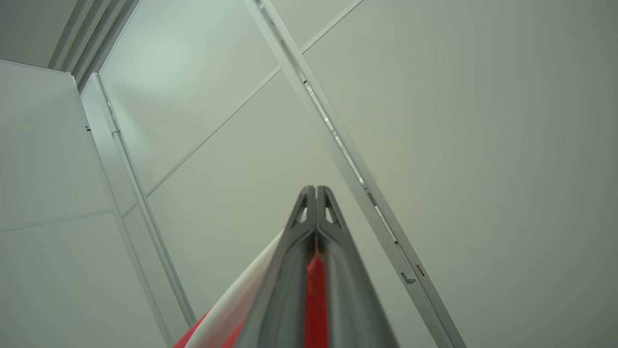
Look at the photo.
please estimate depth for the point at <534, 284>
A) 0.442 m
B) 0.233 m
A
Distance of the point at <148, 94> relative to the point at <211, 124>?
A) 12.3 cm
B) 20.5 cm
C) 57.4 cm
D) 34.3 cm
D
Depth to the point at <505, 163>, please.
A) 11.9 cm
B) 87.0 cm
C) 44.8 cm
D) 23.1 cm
C
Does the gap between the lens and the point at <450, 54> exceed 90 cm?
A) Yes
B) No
B
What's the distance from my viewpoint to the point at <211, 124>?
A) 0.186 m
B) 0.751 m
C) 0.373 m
B
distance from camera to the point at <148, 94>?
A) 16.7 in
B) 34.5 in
B
